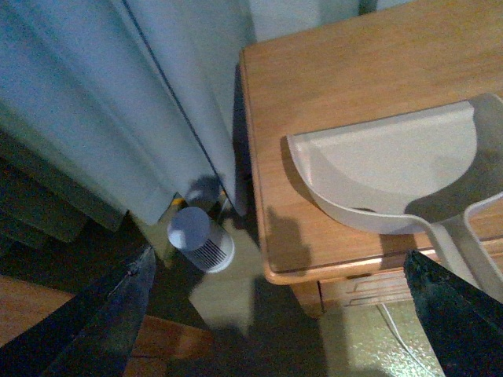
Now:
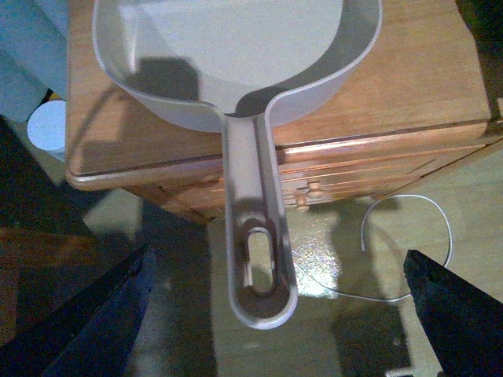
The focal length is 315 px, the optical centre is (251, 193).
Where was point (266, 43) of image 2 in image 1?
[415, 161]
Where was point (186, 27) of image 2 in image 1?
[348, 154]
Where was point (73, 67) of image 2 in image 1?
[264, 189]
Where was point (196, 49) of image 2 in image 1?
[358, 170]
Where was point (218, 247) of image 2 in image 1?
[332, 342]
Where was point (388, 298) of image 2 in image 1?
out of view
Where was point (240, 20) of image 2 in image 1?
[390, 146]
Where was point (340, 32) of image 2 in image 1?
[478, 148]
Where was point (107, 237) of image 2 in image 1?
[222, 331]
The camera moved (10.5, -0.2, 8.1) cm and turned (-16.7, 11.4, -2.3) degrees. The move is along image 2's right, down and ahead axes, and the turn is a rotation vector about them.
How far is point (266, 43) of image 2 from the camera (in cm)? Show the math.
Match in image 1: (415, 161)
Lens distortion: small
With the camera's turn undone = (415, 161) rotated by (16.7, -11.4, 2.3) degrees = (353, 75)
Parallax in x = 353 - 266 = 87 px
Pixels from centre = 353 - 251 = 102 px
Depth = (focal length * move right - pixels from centre * move ahead) / parallax = (315 * 10.5 - 102 * 8.1) / 87 = (3307.5 - 826.2) / 87 = 2481.3 / 87 = 28.5 cm
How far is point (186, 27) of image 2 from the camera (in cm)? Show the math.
Match in image 1: (348, 154)
Lens distortion: small
With the camera's turn undone = (348, 154) rotated by (16.7, -11.4, 2.3) degrees = (291, 61)
Parallax in x = 291 - 186 = 105 px
Pixels from centre = 291 - 251 = 40 px
Depth = (focal length * move right - pixels from centre * move ahead) / parallax = (315 * 10.5 - 40 * 8.1) / 105 = (3307.5 - 324) / 105 = 2983.5 / 105 = 28.4 cm
